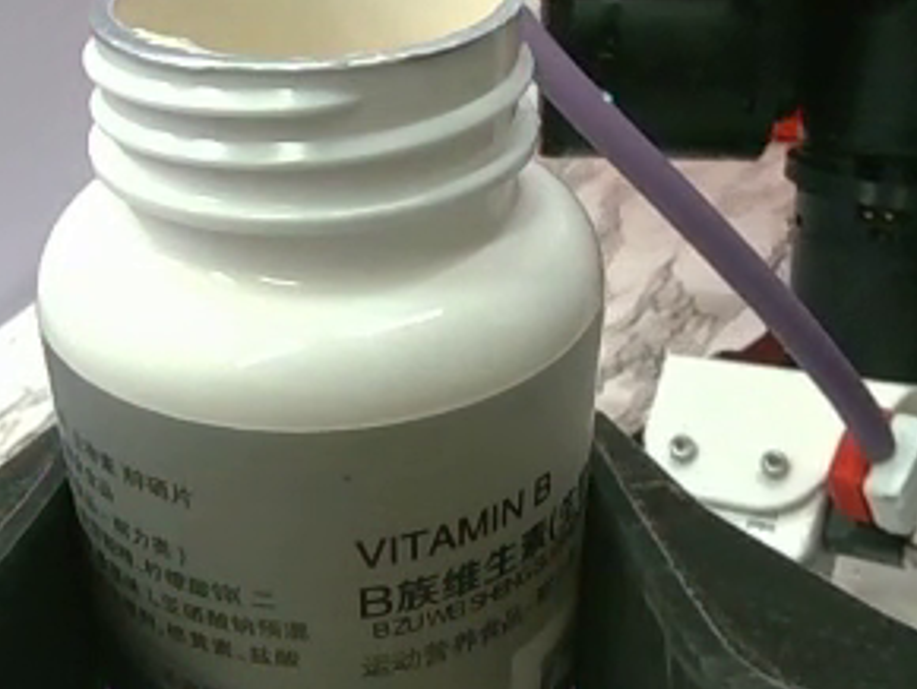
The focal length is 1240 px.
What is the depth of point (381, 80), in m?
0.087
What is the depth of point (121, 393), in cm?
9.5
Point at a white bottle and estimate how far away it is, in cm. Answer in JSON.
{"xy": [324, 286], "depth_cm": 9.2}
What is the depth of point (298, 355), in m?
0.091
